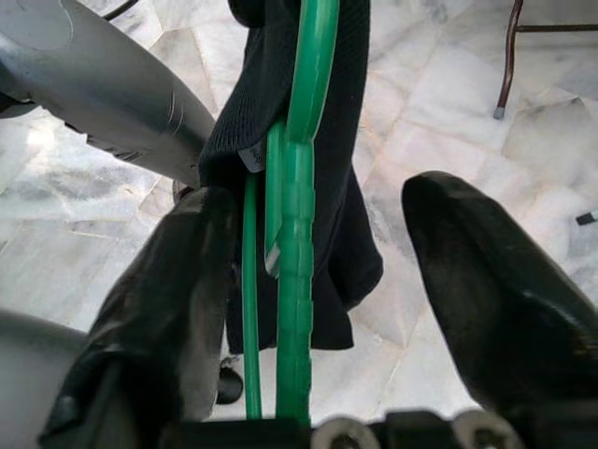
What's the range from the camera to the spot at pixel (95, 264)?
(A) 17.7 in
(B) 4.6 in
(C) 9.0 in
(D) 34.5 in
D
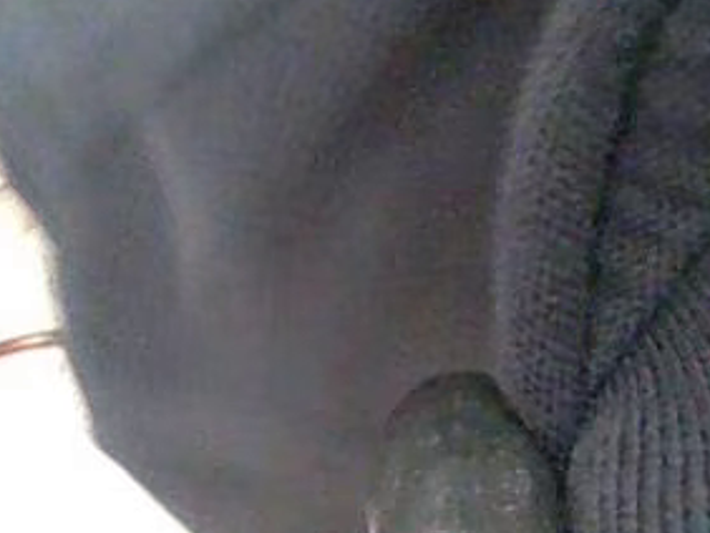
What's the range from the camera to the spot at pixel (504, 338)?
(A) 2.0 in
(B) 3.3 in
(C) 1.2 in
B
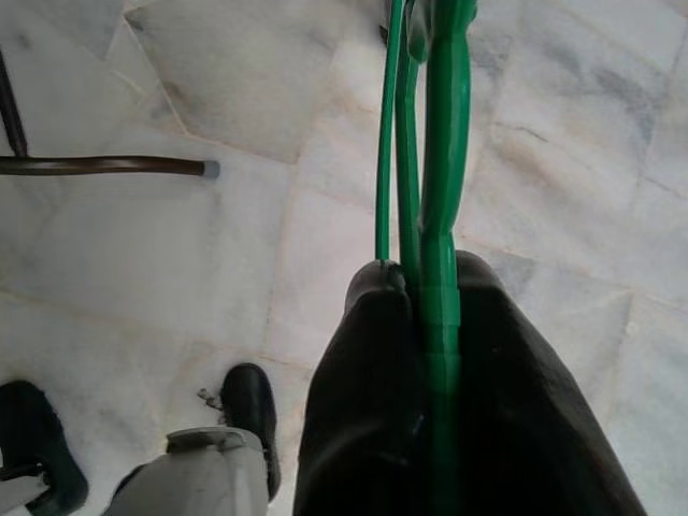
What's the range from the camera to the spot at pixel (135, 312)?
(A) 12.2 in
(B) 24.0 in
B
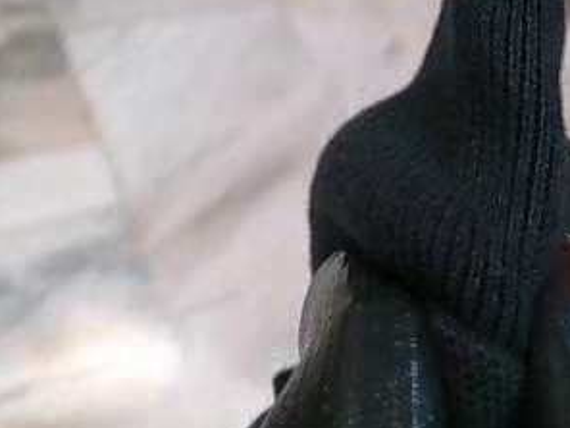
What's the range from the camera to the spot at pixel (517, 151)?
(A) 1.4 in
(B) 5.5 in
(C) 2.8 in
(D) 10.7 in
C
